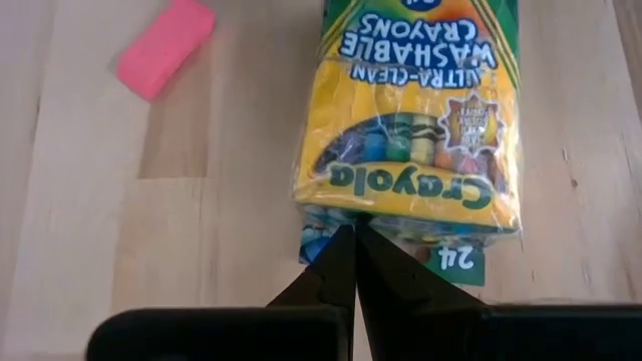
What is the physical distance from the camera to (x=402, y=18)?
0.11 metres

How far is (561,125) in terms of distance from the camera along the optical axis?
5.16 inches

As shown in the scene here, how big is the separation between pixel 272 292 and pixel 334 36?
3.81 inches

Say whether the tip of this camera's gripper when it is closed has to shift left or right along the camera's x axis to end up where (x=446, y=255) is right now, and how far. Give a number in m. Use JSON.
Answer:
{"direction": "right", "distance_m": 0.033}

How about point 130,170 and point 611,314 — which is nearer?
point 611,314

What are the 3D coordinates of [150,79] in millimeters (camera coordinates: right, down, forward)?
(-78, -46, 144)

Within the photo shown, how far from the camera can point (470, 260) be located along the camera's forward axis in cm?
11.8

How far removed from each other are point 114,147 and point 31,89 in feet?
0.17

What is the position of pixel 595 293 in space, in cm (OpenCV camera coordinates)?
(9.9, 4.1, 11.8)

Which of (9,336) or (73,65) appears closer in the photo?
(9,336)

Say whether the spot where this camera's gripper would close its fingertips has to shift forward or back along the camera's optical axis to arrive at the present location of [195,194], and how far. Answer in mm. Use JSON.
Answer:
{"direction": "forward", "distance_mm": 26}

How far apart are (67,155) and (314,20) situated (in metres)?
0.12

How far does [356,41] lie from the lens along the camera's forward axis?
0.363ft

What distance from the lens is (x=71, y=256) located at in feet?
0.44

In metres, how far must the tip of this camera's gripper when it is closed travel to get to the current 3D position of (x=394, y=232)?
0.01

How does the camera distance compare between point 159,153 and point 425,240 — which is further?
point 159,153

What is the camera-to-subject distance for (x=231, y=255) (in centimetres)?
12.9

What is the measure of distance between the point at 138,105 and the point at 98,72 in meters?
0.03

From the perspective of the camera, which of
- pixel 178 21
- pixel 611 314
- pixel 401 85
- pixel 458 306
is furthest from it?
pixel 178 21

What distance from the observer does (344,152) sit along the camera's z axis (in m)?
0.10

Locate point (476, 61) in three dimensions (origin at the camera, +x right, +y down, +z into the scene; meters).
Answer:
(0.049, -0.039, 0.105)

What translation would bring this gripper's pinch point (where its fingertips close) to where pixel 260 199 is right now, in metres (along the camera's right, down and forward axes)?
(-0.037, -0.012, 0.024)

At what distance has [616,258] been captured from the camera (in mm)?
120

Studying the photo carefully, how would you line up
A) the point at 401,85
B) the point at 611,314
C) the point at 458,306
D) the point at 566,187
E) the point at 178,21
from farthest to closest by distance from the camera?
the point at 178,21
the point at 566,187
the point at 401,85
the point at 458,306
the point at 611,314

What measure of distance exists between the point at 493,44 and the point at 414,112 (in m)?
0.04

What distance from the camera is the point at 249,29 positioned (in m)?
0.15

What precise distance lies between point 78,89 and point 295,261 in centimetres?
12.7
